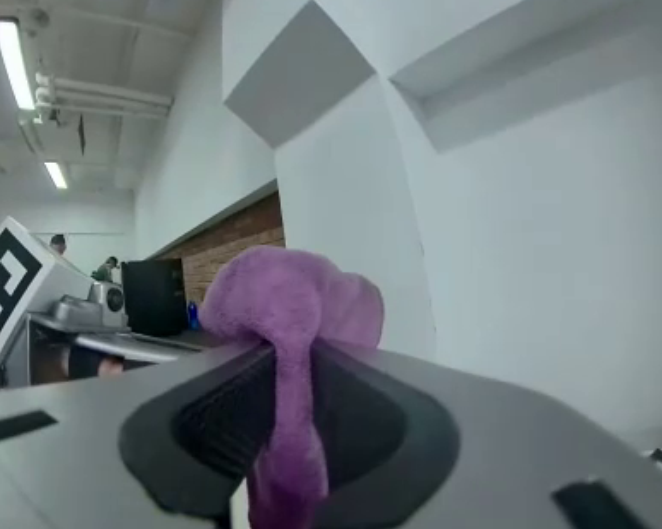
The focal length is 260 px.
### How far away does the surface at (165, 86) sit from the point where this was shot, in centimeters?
About 194.6 cm.

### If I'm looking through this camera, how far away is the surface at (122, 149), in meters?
Roughly 2.797 m from the viewpoint.

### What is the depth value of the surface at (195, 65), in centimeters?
Somewhere near 141.0 cm.

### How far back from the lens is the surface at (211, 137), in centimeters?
The camera is 124.6 cm from the surface at (211, 137).

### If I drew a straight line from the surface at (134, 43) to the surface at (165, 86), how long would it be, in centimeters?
Best guess: 64.2 cm.

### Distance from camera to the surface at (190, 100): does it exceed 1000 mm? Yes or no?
Yes.

